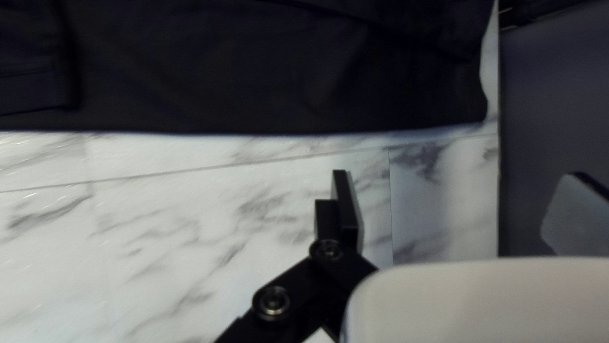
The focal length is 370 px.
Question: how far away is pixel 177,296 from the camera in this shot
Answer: Along the camera's viewing axis, pixel 177,296 is 36.2 centimeters out.

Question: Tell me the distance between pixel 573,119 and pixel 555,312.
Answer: Measured point to point, pixel 573,119 and pixel 555,312 are 43.0 centimeters apart.

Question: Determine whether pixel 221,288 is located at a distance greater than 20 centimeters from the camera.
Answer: Yes.

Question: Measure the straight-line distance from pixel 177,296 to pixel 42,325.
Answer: The estimated distance from pixel 42,325 to pixel 177,296 is 11.8 centimeters.

